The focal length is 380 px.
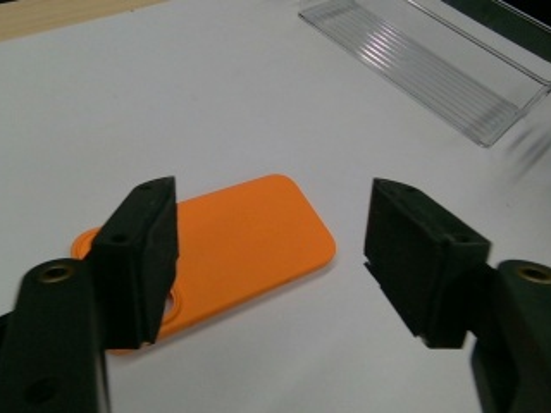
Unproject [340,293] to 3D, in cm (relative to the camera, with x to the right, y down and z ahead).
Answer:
(4.0, 5.5, 24.0)

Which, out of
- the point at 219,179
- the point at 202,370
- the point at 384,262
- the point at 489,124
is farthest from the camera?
the point at 489,124

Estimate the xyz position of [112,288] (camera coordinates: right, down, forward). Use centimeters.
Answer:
(-3.2, 1.6, 7.2)

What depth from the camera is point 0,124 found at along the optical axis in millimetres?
257

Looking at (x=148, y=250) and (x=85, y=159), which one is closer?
(x=148, y=250)

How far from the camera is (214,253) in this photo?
0.224m

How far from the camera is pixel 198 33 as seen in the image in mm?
372

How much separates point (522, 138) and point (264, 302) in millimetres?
319

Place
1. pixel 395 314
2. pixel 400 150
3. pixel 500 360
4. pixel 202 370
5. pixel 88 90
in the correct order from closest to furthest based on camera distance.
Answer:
pixel 500 360, pixel 202 370, pixel 395 314, pixel 88 90, pixel 400 150

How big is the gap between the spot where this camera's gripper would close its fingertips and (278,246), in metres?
0.126

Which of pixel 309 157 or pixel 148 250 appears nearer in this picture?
pixel 148 250

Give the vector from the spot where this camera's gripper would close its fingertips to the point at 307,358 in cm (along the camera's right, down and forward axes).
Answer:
(1.6, 8.4, 10.0)

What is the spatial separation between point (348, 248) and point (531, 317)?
200 millimetres

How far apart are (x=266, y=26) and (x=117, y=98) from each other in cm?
19.4

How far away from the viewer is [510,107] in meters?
0.409

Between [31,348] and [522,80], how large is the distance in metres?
0.534

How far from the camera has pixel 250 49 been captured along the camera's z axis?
0.375m

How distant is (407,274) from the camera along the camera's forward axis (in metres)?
0.088

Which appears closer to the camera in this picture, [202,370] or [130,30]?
[202,370]

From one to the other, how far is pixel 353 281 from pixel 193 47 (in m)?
0.266

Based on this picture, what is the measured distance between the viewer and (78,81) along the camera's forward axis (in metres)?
0.299

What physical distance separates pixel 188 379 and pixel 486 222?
251 millimetres

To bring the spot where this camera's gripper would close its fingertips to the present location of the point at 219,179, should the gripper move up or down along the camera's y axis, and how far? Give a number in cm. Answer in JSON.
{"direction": "up", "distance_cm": 2.2}

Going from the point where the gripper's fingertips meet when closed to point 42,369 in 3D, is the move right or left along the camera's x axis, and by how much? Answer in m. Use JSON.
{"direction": "left", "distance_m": 0.034}

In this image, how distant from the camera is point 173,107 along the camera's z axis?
0.998 ft

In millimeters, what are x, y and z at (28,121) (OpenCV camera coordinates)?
(-183, -63, 264)

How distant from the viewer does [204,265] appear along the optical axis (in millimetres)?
218
